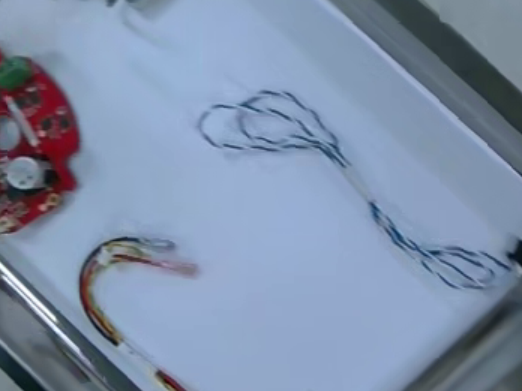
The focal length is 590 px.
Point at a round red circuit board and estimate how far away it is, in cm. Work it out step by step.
Pixel: (15, 140)
Edge pixels: (19, 59), (19, 228)
Size in the image = 228 - 59 = 169 px
Physical size: about 8.4 cm
Distance = focal length * physical size / size in the image = 590 * 8.4 / 169 = 29.3 cm
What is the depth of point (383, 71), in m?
0.267
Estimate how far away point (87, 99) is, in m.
0.293
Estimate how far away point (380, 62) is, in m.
0.267
